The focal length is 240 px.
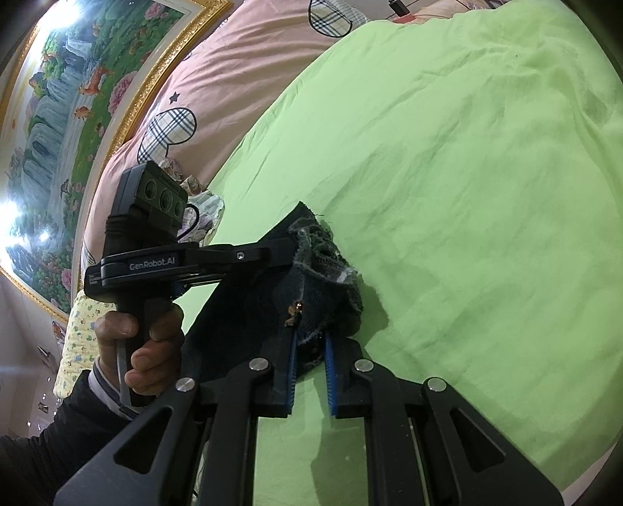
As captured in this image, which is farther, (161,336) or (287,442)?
(161,336)

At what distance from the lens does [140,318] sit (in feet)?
0.46

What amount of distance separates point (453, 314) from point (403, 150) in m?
0.12

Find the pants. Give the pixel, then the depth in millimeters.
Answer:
[324,287], 113 millimeters

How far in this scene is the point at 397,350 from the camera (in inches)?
3.64

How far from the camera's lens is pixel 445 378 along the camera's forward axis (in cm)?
7.2

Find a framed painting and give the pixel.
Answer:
[58,116]

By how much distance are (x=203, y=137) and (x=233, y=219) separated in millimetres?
306

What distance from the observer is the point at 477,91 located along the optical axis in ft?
0.35

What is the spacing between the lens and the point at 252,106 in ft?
1.71

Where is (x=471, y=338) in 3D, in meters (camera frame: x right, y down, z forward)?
(0.061, 0.031, 0.071)

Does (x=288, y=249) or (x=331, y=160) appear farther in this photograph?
(x=331, y=160)

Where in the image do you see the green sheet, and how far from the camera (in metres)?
[467,194], 0.093 metres

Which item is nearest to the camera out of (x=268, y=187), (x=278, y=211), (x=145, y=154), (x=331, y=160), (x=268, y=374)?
(x=268, y=374)

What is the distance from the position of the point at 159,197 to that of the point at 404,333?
0.23m

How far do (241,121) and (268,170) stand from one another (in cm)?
27.0

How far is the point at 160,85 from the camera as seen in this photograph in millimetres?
539

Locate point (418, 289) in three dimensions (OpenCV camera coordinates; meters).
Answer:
(0.047, 0.014, 0.096)

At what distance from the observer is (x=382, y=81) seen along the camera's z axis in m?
0.23

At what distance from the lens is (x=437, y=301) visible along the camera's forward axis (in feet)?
0.28
